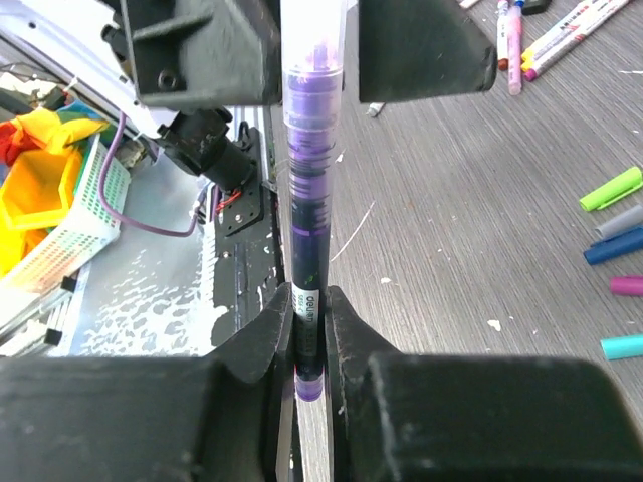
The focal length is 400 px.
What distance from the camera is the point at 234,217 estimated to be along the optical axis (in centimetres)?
55.5

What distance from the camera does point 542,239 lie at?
12.04 inches

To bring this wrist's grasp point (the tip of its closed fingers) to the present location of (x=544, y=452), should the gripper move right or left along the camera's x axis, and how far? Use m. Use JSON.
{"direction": "right", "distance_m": 0.019}

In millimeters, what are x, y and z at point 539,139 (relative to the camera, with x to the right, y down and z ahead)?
(197, -94, 346)

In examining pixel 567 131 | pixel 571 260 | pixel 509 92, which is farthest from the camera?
pixel 509 92

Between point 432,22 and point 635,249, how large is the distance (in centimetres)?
23.2

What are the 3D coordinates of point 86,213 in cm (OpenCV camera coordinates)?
(-41.4, -5.8, 70.6)

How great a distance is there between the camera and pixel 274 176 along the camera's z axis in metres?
0.562

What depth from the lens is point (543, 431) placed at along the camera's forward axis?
1.20 inches

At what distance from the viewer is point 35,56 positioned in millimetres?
660

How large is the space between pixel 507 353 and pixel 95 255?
0.780m

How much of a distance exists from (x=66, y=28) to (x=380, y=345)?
43.6cm

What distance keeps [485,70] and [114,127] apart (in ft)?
2.826

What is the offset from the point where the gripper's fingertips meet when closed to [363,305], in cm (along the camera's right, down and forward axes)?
(4.7, 3.9, 22.6)

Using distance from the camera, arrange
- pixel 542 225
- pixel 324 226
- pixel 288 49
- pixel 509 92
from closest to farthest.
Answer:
pixel 288 49, pixel 324 226, pixel 542 225, pixel 509 92

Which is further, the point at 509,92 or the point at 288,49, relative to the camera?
the point at 509,92

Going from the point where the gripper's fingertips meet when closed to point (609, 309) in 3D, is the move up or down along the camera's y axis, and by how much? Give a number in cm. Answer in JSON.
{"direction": "down", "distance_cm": 2.5}

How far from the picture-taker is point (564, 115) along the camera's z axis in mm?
342

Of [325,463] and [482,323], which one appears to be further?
[325,463]

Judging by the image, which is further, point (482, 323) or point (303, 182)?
point (482, 323)

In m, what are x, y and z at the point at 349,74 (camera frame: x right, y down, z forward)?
(0.048, -0.246, 0.567)

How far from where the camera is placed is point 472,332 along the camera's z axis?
305mm

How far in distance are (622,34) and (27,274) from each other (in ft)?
3.151

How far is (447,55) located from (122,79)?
0.402 meters

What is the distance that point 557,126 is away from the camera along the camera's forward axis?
13.43 inches

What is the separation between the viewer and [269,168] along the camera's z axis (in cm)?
57.8

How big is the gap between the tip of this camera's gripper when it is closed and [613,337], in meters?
0.219
